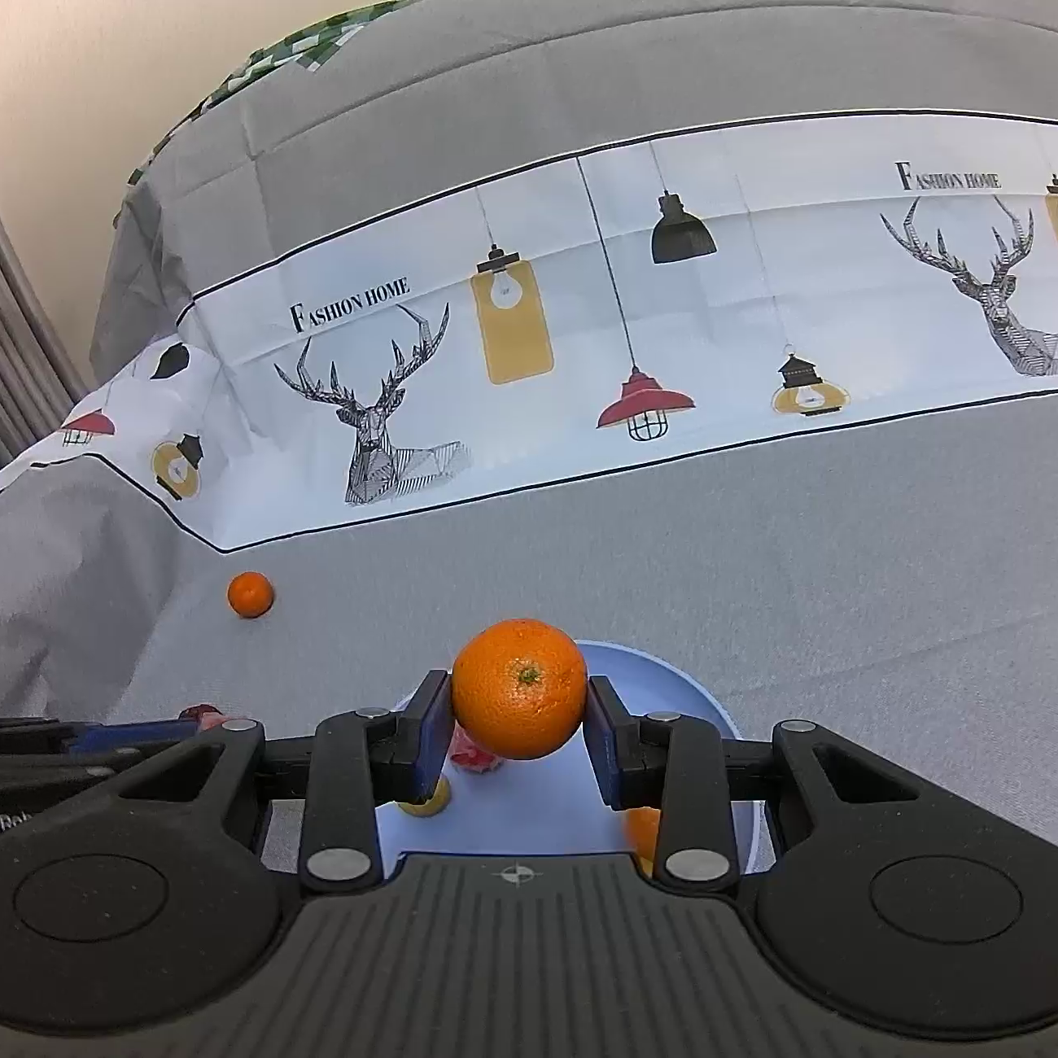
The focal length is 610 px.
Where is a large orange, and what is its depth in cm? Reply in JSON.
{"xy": [518, 677], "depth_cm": 12.8}
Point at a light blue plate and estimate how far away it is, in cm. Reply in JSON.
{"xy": [545, 806], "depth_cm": 26.5}
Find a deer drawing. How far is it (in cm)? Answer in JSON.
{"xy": [382, 472], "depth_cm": 54.2}
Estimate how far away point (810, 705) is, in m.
0.262
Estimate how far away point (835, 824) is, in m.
0.060
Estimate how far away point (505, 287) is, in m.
0.520
